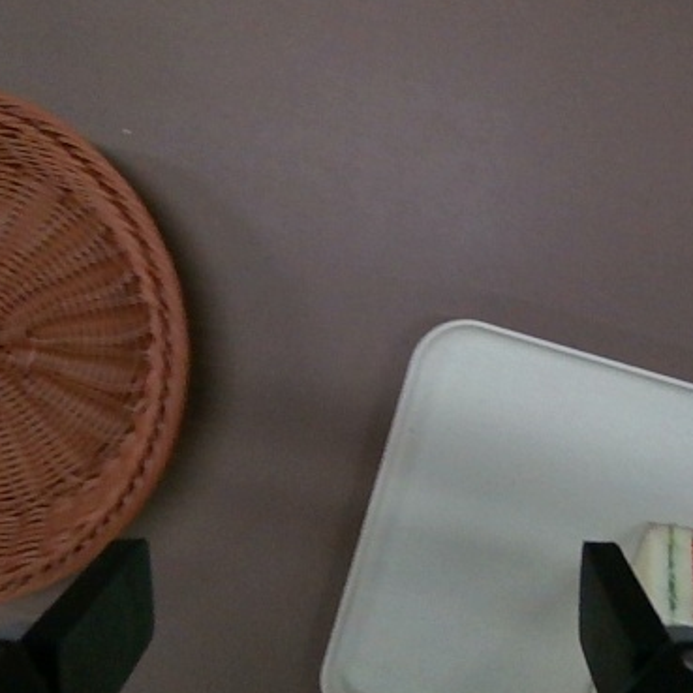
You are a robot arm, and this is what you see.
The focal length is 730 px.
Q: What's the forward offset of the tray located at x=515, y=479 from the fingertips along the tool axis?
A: about 27.3 cm
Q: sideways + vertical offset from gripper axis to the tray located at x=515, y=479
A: right by 6.9 cm; down by 9.4 cm
